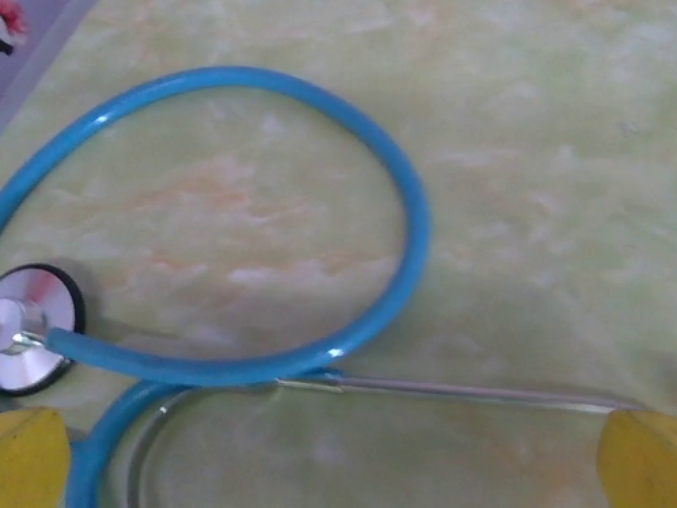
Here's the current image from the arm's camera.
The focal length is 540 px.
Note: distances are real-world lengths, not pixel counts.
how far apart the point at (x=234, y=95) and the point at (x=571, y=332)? around 16.6 centimeters
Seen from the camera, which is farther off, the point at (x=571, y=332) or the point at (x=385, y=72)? the point at (x=385, y=72)
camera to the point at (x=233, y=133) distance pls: around 22.4 centimeters
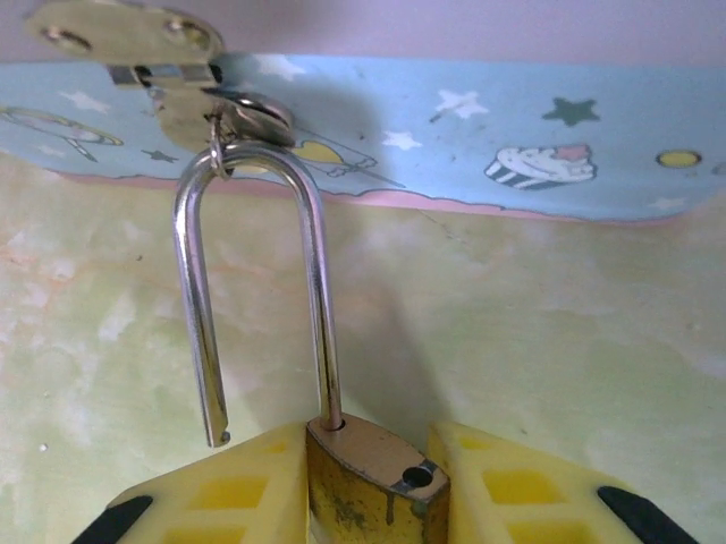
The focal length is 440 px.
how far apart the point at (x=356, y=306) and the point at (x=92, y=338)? around 7.4 centimeters
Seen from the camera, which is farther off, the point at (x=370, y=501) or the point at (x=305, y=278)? the point at (x=305, y=278)
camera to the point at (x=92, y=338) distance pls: around 11.9 centimeters
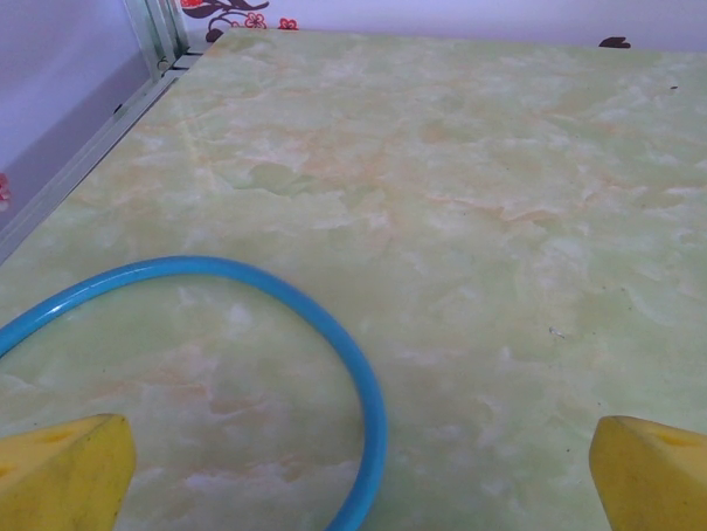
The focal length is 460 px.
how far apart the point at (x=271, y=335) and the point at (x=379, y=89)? around 22.1 centimeters
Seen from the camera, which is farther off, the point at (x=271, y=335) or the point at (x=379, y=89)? the point at (x=379, y=89)
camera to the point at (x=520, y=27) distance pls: around 38.9 centimeters
